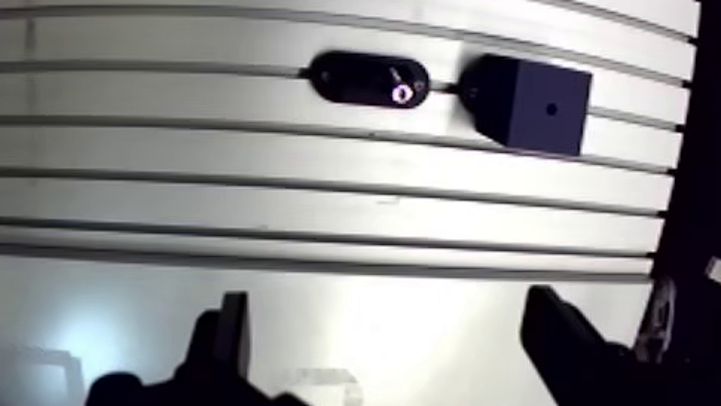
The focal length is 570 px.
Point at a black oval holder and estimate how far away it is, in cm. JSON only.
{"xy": [367, 78], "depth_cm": 46.8}
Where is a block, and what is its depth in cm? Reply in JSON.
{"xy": [532, 103], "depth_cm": 42.8}
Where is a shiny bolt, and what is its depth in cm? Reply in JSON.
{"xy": [403, 92], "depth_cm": 44.0}
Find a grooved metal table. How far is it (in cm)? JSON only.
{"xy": [254, 176], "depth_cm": 51.1}
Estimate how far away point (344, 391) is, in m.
0.584
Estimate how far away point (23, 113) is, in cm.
47.6
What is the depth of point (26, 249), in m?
0.518
